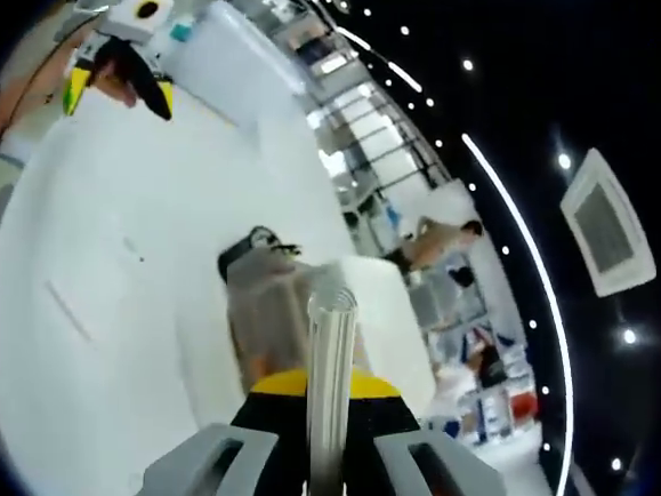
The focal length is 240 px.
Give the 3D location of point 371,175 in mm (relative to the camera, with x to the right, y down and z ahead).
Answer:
(861, -1532, 4901)

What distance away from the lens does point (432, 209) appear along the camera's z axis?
4.530m

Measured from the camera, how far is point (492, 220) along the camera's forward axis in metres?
3.896

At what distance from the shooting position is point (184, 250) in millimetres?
343

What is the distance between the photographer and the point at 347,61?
4.480 m

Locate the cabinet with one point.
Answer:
[277, 318]

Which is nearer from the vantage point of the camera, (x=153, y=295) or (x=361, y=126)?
(x=153, y=295)

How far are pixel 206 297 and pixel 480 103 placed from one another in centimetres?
359.8

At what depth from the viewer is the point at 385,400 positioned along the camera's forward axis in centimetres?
7.3

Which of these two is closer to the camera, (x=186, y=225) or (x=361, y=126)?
(x=186, y=225)

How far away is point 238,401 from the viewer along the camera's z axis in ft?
0.976

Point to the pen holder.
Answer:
[249, 250]

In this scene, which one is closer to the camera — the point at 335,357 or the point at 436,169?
the point at 335,357

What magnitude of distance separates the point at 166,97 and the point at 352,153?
17.076 ft

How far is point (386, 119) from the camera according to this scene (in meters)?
4.659

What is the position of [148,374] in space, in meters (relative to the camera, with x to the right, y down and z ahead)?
(-0.224, 0.152, 0.204)

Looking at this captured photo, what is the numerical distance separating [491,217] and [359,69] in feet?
14.483

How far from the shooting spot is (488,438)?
2.834 m
